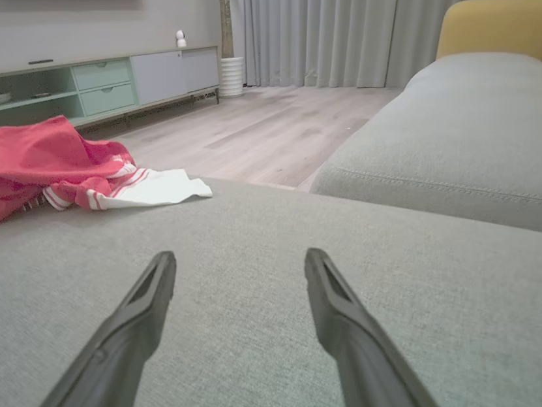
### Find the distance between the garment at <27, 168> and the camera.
about 322 millimetres

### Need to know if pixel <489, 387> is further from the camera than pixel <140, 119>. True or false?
false

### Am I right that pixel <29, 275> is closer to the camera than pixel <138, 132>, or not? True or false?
true

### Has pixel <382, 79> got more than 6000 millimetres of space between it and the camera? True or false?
false

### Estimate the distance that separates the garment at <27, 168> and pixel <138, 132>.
about 2156 millimetres

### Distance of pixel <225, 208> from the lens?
about 333 millimetres

